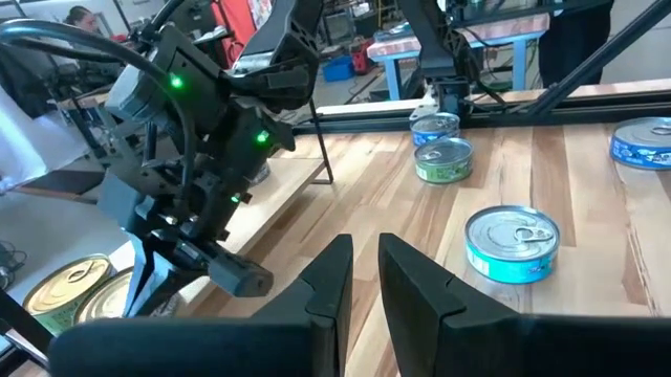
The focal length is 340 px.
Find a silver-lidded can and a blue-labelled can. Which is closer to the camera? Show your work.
Silver-lidded can: pixel (444, 157), depth ≈ 49.4 cm
Blue-labelled can: pixel (436, 126), depth ≈ 59.3 cm
Comparison: 49.4 < 59.3
Answer: silver-lidded can
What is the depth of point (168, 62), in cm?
23.8
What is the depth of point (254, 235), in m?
0.420
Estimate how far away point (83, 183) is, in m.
3.521
